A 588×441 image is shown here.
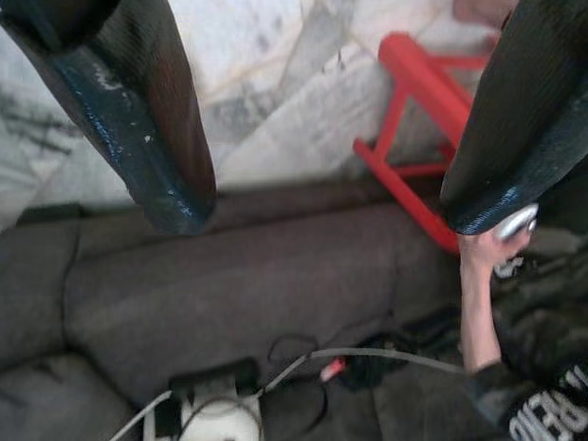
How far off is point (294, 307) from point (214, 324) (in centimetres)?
17.6

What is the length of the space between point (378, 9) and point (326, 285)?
2.058 feet

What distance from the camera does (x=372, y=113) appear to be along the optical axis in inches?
40.49

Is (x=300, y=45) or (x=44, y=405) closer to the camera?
(x=44, y=405)

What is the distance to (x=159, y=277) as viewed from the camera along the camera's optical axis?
779mm

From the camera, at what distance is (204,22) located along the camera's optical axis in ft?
2.47

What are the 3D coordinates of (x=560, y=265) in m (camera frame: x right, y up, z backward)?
(0.455, -0.076, -0.625)

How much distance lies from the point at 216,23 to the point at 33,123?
45.1 cm

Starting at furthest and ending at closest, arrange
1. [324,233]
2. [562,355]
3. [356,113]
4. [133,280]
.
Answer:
[356,113] → [324,233] → [133,280] → [562,355]

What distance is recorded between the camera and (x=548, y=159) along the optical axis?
0.216ft

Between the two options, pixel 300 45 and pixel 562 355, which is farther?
pixel 300 45

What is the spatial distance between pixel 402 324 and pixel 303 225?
417mm

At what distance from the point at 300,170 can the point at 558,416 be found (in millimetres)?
814

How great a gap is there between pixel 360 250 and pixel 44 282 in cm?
69.1

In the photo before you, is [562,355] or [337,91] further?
[337,91]

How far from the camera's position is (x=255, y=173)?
42.40 inches

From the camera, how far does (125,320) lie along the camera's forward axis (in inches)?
29.02

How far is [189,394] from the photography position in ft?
2.82

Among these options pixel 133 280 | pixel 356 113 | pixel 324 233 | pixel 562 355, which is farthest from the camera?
pixel 356 113

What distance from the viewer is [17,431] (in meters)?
0.62

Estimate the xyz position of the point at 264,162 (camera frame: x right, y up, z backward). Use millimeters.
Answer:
(-83, 161, -1055)

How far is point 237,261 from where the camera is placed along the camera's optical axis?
0.82m

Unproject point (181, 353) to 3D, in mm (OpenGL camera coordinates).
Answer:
(-243, -288, -804)
